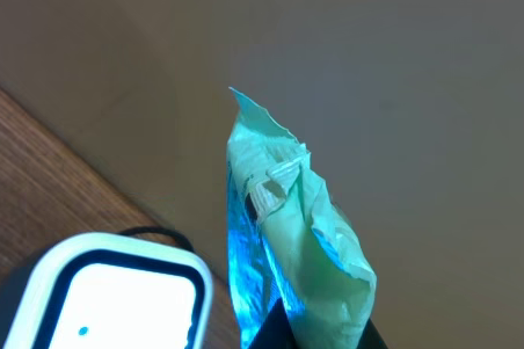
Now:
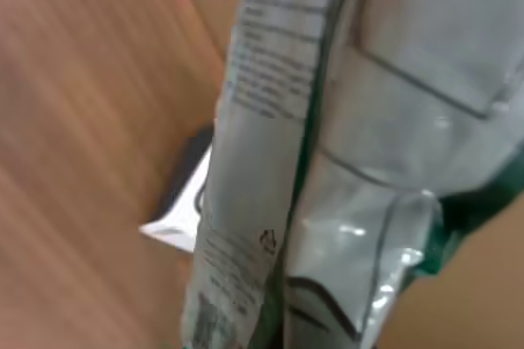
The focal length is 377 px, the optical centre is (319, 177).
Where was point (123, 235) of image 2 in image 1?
out of view
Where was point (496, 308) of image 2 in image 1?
out of view
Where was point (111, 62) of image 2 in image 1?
out of view
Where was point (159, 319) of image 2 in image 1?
out of view
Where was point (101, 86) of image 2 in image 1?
out of view
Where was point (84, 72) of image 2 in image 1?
out of view
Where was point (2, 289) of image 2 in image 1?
out of view
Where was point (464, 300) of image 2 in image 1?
out of view
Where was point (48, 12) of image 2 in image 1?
out of view
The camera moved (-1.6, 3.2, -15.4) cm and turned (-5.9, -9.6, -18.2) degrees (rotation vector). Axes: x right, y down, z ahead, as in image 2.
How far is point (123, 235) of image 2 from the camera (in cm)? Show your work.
Same point in image 1: out of view, so can't triangulate
Depth ~ 33.1 cm
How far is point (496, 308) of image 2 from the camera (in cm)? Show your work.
Same point in image 1: out of view, so can't triangulate
Depth ~ 44.2 cm
